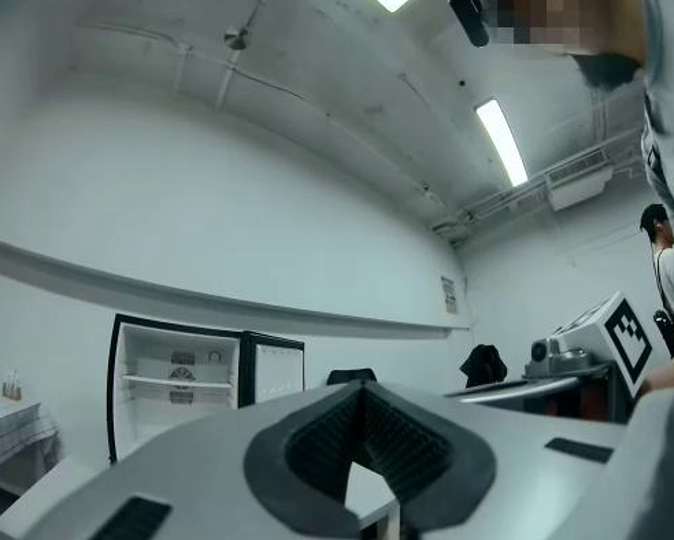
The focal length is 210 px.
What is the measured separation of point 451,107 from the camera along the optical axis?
1.56 meters

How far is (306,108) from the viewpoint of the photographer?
157.7 centimetres

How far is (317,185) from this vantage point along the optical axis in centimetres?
182.9

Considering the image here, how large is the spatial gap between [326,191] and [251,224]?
84.0cm

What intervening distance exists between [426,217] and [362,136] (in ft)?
5.29

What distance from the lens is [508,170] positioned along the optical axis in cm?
162.5

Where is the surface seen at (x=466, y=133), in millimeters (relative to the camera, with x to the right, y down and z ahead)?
(1360, -1505, 1767)

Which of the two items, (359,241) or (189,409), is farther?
(359,241)

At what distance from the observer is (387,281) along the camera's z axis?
6.452 ft

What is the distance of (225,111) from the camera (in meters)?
1.47

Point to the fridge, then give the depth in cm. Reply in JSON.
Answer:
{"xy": [178, 385], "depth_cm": 60.7}

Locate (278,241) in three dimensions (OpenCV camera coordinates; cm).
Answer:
(-40.2, -19.4, 141.4)

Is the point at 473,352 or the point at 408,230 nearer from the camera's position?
the point at 473,352

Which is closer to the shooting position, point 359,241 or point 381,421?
point 381,421

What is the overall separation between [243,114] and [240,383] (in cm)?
208.6

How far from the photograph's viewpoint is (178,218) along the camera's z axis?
106.0 centimetres

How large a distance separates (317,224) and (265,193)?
0.47 m

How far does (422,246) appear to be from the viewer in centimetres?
264.5
